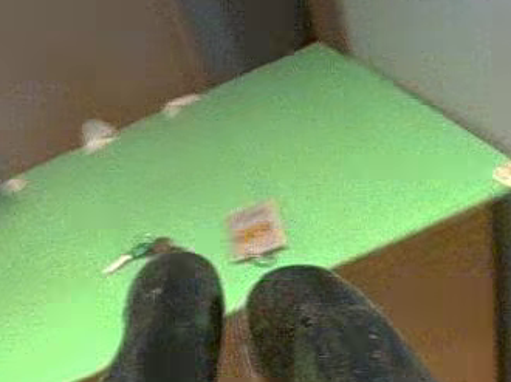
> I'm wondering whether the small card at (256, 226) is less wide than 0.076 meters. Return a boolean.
True
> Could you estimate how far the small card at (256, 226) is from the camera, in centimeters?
About 59.8 centimeters.
